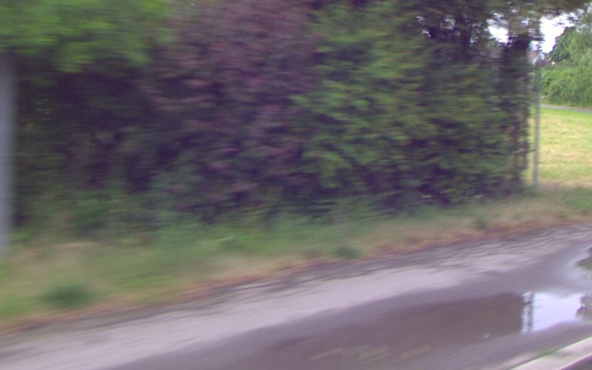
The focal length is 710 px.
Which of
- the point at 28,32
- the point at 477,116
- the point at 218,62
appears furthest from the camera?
the point at 477,116

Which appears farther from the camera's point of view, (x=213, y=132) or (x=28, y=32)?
(x=213, y=132)

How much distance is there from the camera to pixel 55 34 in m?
5.83

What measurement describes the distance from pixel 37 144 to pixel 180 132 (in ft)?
4.21

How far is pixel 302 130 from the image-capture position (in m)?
7.08

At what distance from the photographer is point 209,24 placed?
21.9 ft

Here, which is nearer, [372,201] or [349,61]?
[349,61]

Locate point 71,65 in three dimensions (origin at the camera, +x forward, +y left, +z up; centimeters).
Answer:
(579, 183, 94)

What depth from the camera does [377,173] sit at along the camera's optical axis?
321 inches

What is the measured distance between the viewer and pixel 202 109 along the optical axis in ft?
21.8

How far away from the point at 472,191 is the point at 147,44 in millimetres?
4907

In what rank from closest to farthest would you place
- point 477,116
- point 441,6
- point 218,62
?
point 218,62 < point 441,6 < point 477,116

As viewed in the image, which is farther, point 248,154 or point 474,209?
point 474,209

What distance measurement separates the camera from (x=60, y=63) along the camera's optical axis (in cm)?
645

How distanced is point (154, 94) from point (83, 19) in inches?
33.6

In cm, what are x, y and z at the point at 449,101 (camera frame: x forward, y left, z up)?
(815, -177, 92)

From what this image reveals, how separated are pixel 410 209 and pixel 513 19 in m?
2.49

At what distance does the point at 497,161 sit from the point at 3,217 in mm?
5996

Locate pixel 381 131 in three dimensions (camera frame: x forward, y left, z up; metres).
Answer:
(7.38, -0.89, 0.54)

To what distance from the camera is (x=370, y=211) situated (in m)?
8.11

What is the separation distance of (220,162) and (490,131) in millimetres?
4245

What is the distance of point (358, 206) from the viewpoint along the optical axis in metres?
7.67

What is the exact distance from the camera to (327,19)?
7.51 metres
